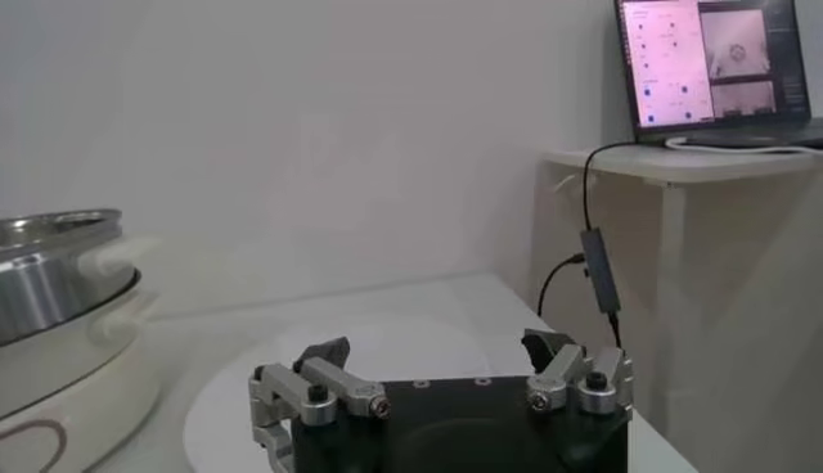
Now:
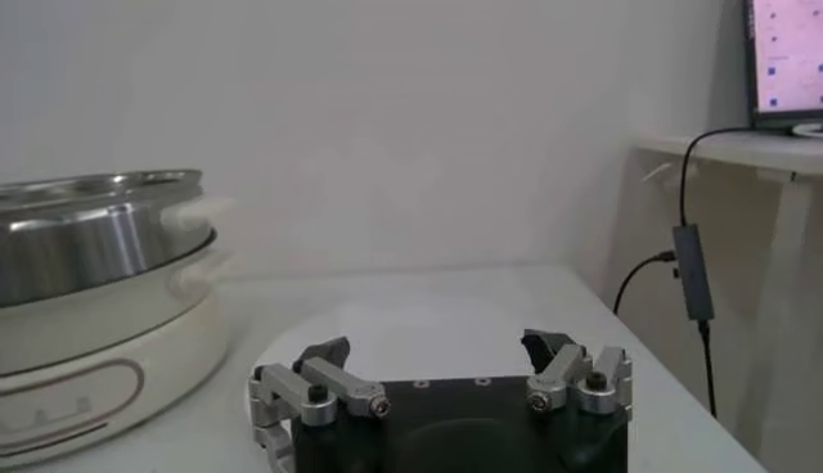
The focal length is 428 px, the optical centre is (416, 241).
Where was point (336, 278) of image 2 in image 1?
[270, 306]
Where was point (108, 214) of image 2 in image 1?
[14, 267]
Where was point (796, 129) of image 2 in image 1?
[668, 142]
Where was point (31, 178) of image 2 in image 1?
out of view
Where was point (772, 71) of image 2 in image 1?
[647, 92]
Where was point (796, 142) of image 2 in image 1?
[669, 153]
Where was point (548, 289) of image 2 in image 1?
[477, 298]
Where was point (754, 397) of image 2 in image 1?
[659, 376]
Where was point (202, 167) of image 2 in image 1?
[117, 206]
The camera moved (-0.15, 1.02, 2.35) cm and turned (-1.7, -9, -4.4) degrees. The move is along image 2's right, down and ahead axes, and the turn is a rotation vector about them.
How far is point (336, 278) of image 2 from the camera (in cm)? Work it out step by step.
Match in image 1: (270, 306)
Lens distortion: small
Corrected for the turn = (270, 306) rotated by (1.7, 9, 4.4) degrees = (338, 282)
Disparity in y = 282 − 278 = 4 px, too small to triangulate
Estimated depth ≈ 75.1 cm
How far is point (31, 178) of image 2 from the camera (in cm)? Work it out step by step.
Match in image 1: out of view, so can't triangulate
Estimated depth ≈ 70.5 cm
